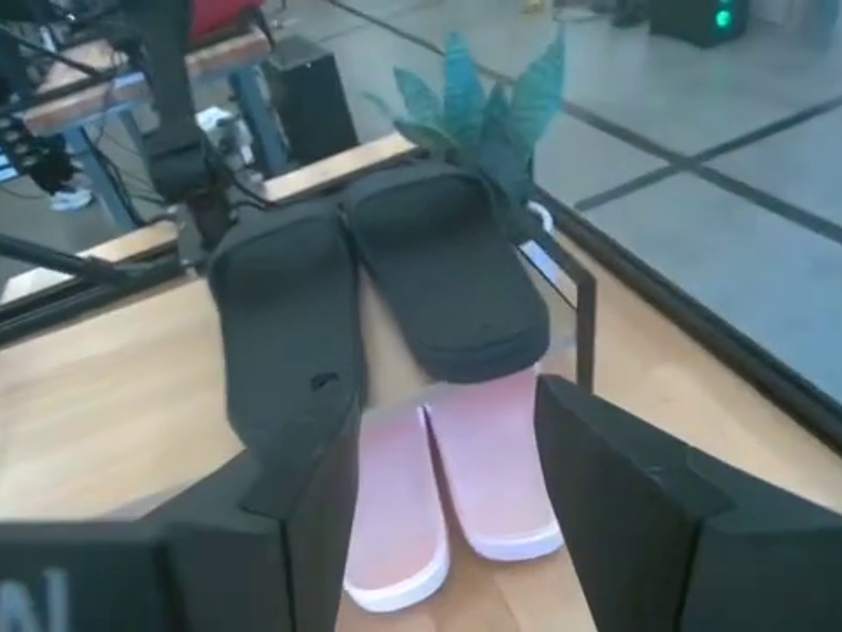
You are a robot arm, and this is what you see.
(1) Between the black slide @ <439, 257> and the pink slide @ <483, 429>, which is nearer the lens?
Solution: black slide
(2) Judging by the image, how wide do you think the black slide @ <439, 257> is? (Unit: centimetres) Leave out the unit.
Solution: 8.2
